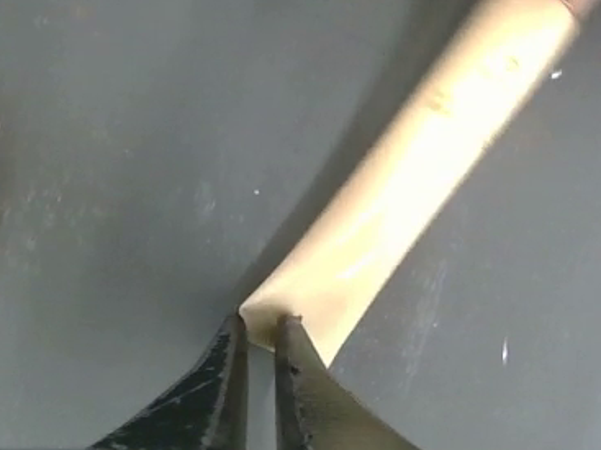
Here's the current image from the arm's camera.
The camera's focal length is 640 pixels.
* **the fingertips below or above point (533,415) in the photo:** Above.
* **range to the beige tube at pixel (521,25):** 15 centimetres.
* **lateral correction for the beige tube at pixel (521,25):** Right 6 centimetres.
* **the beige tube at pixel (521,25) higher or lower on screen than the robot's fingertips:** Higher.
